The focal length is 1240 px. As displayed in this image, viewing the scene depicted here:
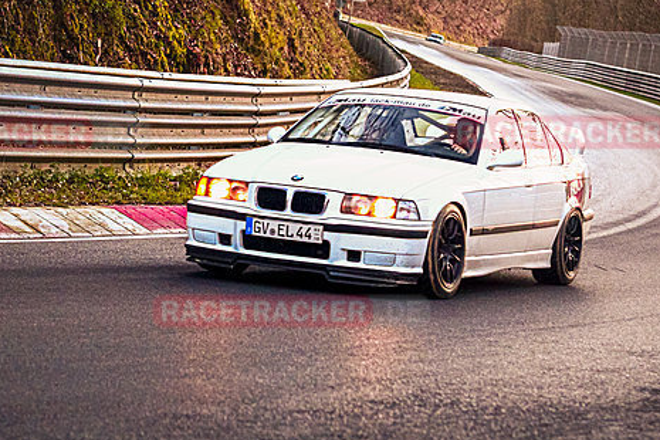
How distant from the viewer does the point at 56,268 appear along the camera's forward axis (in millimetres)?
8735

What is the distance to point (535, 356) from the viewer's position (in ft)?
24.4

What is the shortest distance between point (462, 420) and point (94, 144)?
315 inches

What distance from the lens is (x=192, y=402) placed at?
18.2 feet

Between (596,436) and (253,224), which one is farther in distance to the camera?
(253,224)

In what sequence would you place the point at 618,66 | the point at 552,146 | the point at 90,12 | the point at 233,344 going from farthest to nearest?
the point at 618,66 → the point at 90,12 → the point at 552,146 → the point at 233,344

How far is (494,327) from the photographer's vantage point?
27.1 feet

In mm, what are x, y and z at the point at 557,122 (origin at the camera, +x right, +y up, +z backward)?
(6641, 2849, -36435)

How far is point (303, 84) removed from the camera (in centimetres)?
1767

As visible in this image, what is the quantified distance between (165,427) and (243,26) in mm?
18034

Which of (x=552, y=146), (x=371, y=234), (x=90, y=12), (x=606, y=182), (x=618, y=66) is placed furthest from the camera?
(x=618, y=66)

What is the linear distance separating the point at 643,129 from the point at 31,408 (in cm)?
3418

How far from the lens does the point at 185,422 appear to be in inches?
206

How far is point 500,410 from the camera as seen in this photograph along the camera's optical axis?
601cm

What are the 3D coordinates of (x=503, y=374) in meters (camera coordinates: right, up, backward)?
(0.94, -0.84, -6.84)

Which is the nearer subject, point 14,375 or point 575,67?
point 14,375

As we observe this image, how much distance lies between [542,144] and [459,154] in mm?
1545

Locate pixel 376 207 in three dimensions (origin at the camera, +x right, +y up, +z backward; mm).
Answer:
(319, 83, -8501)

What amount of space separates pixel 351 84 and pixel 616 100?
30.3 meters

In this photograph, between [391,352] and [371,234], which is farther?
[371,234]

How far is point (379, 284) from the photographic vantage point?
8.57 m

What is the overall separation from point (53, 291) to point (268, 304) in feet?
4.57

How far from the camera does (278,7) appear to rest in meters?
26.2
